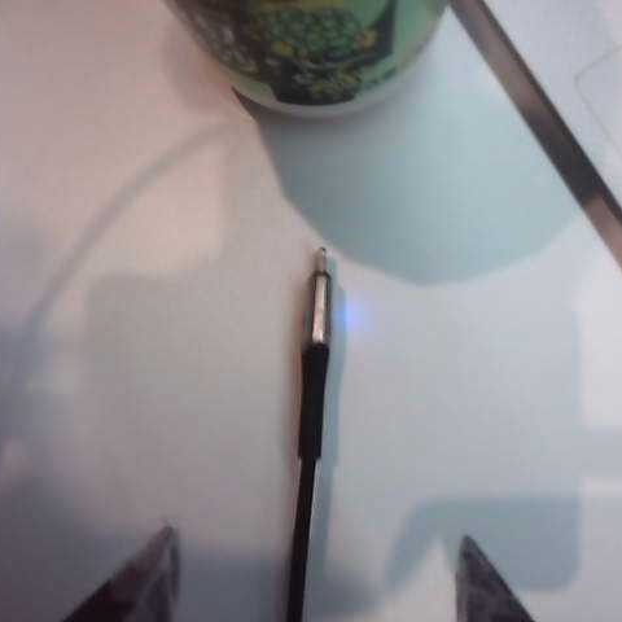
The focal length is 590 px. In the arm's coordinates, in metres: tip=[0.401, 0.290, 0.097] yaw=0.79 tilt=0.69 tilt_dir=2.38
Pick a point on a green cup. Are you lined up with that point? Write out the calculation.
Green cup: at (302, 57)
Going straight down, the gripper lands at: (341, 485)
Gap right in the image ≈ -0.007 m
Gap up in the image ≈ 0.092 m
Image right, in the arm's axes = (cos(yaw), sin(yaw)) = (cos(0.79), sin(0.79)) = (0.704, 0.710)
Image up, in the arm's axes = (-sin(yaw), cos(yaw)) = (-0.710, 0.704)
Move = gap right × image right + gap up × image up = -0.007 × (0.704, 0.710) + 0.092 × (-0.710, 0.704) = (-0.070, 0.060) m
Goal = tip + move = (0.401, 0.290) + (-0.070, 0.060) = (0.331, 0.350) m
Distance to move = √((-0.070)² + 0.060²) = 0.092 m
Lined up (within 0.02 m)? 0.092 ≥ 0.02, so no
